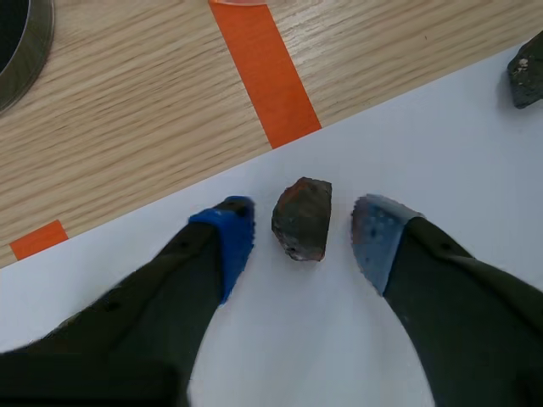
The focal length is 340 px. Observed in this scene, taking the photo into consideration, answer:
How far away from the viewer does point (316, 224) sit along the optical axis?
0.112 meters

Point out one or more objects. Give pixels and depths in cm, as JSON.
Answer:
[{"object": "orange tape", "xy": [263, 72], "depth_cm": 12.4}, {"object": "dark stone", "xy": [301, 219], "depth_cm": 11.2}]

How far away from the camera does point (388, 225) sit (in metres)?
0.108

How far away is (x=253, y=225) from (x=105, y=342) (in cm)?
7.3

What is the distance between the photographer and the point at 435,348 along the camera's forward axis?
9.0 cm

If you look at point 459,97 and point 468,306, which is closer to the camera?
point 468,306

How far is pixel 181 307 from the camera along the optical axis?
90 mm

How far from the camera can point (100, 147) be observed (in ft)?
0.402

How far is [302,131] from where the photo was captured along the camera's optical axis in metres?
0.123

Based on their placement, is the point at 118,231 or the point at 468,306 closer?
the point at 468,306

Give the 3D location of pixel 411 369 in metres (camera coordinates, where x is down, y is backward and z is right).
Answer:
(0.058, -0.121, 0.050)

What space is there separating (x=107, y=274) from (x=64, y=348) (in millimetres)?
61

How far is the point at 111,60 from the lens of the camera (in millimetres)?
124

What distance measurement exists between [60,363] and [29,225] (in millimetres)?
89

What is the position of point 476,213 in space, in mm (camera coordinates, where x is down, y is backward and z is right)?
(1, -123, 75)

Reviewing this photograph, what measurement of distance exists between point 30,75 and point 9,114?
0.054ft

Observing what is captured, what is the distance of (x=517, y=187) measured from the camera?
0.405 ft
